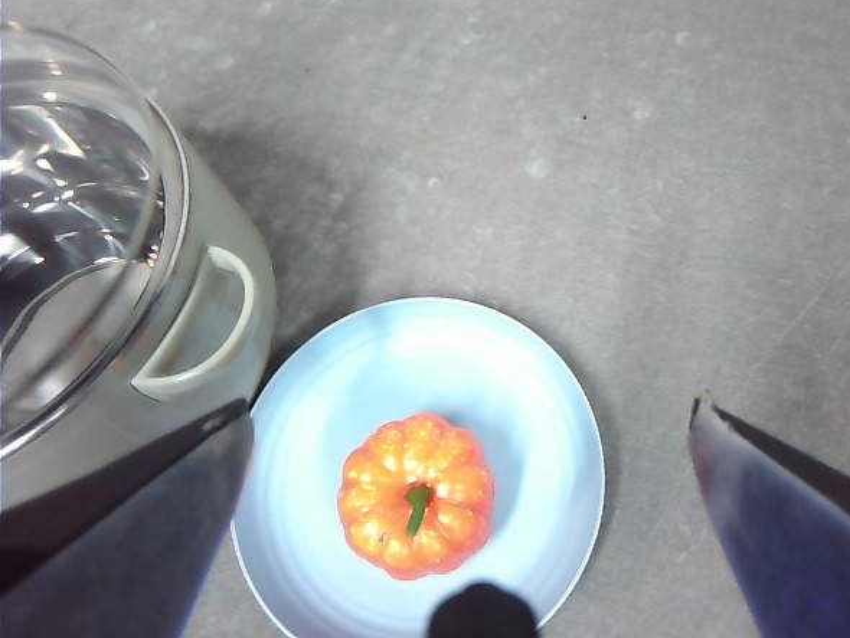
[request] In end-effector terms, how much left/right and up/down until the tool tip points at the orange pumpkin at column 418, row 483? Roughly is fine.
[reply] Left: 3 cm, down: 13 cm.
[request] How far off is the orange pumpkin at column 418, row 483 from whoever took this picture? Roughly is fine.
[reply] About 31 cm.
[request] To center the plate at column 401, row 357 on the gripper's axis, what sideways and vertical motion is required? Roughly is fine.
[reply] Left: 4 cm, down: 11 cm.
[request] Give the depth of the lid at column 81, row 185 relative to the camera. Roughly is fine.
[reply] About 39 cm.
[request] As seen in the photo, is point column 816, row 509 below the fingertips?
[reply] Yes.
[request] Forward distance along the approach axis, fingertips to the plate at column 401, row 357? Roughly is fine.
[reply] About 24 cm.
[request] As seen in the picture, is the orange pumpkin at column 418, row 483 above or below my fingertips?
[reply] Below.
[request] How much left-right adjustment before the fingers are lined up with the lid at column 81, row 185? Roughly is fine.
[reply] Left: 23 cm.
